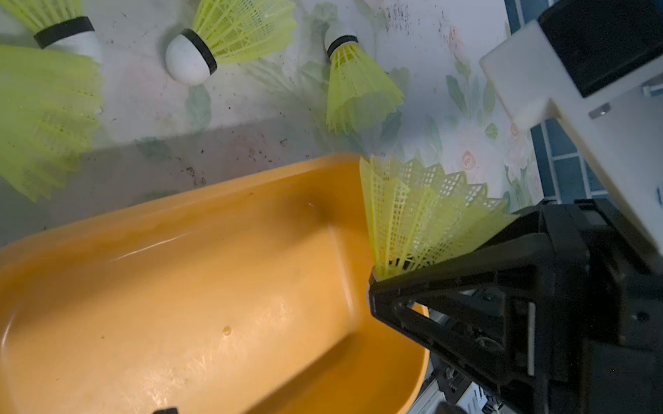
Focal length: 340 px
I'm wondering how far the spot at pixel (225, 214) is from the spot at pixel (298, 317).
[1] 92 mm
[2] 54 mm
1
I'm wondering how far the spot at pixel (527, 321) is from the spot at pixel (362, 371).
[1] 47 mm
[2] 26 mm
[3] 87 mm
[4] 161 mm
4
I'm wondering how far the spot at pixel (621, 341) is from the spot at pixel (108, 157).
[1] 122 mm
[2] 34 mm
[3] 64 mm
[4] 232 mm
4
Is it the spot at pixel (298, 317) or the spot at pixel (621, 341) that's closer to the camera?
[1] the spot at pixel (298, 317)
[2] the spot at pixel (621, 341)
2
